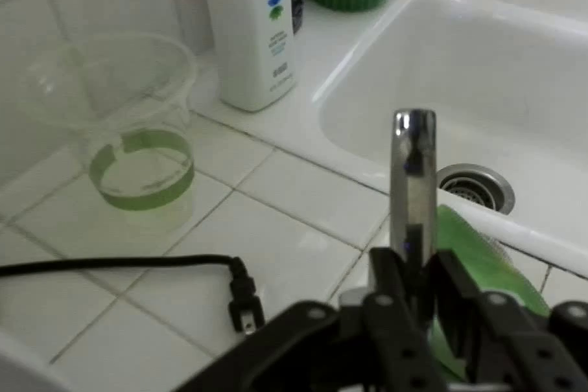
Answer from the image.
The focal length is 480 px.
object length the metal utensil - 5.5 centimetres
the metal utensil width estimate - 1.6 centimetres
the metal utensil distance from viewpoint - 16.3 centimetres
